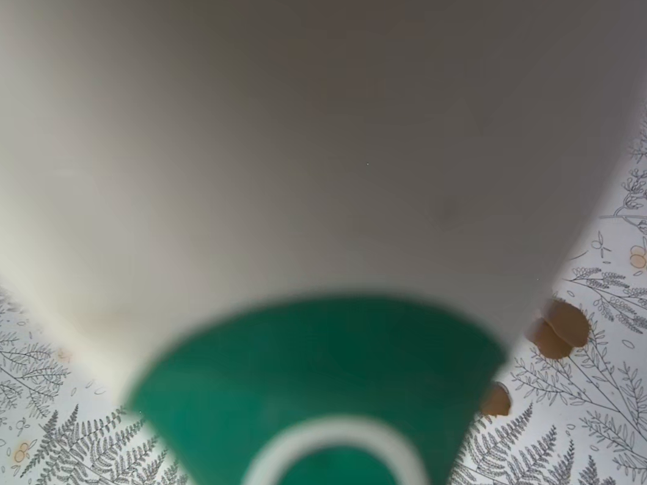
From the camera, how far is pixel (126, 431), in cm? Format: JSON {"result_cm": 32.7}
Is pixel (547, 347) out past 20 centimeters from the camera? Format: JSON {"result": true}
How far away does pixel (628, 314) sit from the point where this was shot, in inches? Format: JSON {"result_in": 10.8}
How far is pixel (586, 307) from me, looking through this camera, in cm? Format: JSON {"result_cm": 28.4}
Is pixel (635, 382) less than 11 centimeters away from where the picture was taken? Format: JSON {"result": false}
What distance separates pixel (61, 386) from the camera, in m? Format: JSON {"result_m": 0.359}
